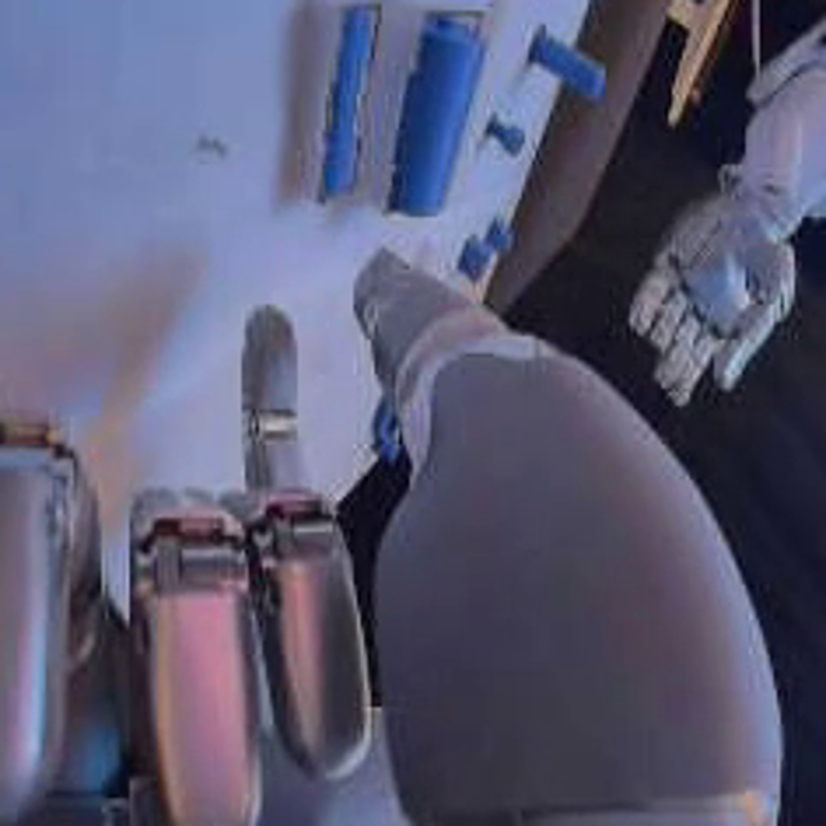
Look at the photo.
Along its longest axis, how long is the block near (439, 113)? Give it in millimeters. No need to be exact.
Answer: 66 mm.
What's the depth of the block near (439, 113) in this frame? Give it in millimeters. No need to be exact.
Answer: 158 mm.
